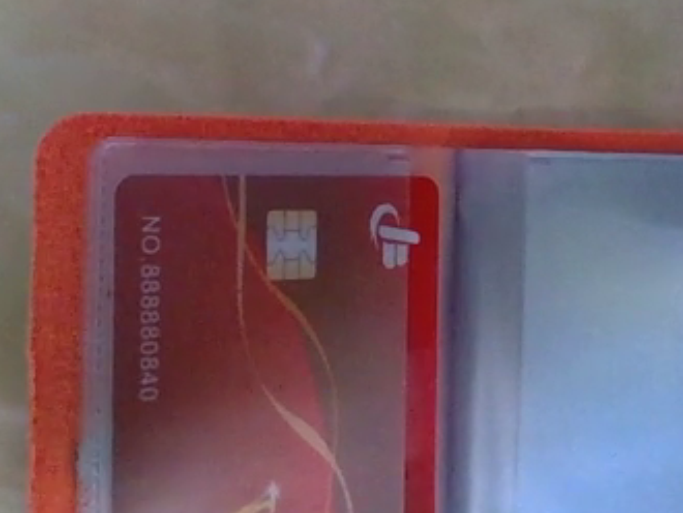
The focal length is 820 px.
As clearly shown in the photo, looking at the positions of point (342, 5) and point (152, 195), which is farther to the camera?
point (342, 5)

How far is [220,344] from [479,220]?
50 millimetres

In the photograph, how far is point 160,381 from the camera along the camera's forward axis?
0.125 meters

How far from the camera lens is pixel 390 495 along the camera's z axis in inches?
5.54

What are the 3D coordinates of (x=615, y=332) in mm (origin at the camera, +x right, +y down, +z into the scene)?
(50, 13, 151)

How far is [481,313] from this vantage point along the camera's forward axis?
0.146m

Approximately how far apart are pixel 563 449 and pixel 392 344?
0.040 metres

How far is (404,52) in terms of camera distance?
147mm

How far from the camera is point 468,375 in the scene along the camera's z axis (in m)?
0.146

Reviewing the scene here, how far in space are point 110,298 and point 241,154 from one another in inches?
1.15

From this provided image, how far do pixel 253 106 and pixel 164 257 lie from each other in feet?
0.109

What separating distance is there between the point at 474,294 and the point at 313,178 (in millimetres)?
38

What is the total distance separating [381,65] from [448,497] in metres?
0.077

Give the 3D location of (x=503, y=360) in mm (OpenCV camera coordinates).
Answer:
(28, 18, 147)

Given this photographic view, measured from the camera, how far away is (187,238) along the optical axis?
4.84 inches

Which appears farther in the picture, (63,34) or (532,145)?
(532,145)

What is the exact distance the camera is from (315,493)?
13.6 cm

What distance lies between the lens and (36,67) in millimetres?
128

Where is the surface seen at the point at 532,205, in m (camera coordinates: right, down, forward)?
(0.034, -0.009, 0.145)

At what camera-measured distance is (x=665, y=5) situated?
0.163 m
